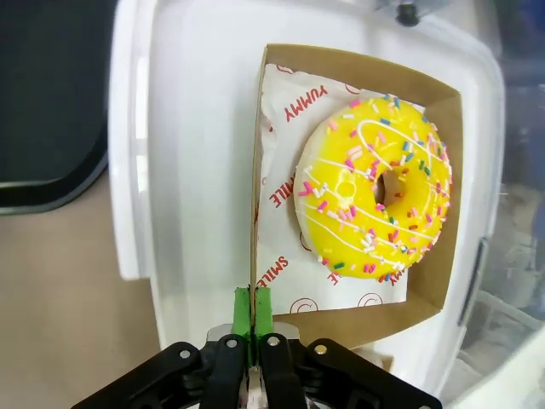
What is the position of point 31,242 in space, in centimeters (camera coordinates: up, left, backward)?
(-1.9, 14.7, -14.6)

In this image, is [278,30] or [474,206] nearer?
[278,30]

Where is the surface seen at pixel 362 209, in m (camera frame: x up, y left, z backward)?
(0.001, -0.041, -0.137)

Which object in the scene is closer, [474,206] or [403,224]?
[403,224]

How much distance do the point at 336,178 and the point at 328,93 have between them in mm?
50

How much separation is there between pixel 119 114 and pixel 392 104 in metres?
0.13

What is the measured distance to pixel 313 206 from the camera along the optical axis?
5.49 inches

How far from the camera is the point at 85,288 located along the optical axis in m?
0.16

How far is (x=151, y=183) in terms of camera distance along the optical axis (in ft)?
0.48

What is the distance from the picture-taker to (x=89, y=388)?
0.577ft

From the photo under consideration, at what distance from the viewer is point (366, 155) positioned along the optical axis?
13.0cm

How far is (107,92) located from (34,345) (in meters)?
0.18

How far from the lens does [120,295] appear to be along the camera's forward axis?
0.17 meters

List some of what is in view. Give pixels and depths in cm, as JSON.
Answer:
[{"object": "small brown cardboard tray", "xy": [341, 64], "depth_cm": 13.6}]

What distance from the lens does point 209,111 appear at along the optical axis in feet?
0.52

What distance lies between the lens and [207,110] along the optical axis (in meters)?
0.16

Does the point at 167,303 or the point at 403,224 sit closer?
the point at 403,224

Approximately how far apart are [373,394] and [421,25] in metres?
0.22
